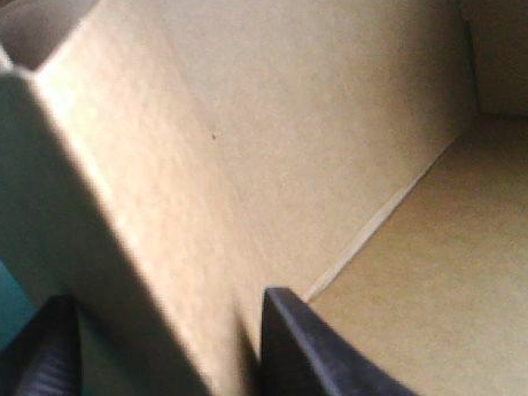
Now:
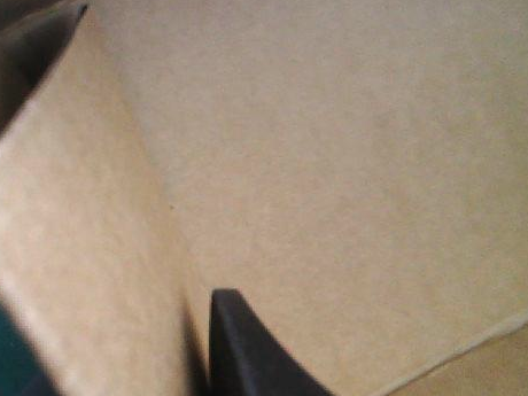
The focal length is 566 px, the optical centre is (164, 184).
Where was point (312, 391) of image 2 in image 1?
on the gripper
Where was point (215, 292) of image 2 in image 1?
on the gripper
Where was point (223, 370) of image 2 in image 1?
on the gripper
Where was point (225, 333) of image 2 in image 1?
on the gripper
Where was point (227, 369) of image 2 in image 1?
on the gripper
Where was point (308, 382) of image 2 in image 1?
on the gripper
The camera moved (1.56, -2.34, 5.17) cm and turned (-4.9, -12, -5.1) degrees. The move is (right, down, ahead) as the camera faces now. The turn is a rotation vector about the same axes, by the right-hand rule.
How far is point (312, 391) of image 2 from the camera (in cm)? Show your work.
In image 1: it moves with the camera, so can't triangulate
Depth ≈ 7.9 cm
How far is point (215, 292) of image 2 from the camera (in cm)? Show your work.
In image 1: it moves with the camera, so can't triangulate
Depth ≈ 11.6 cm
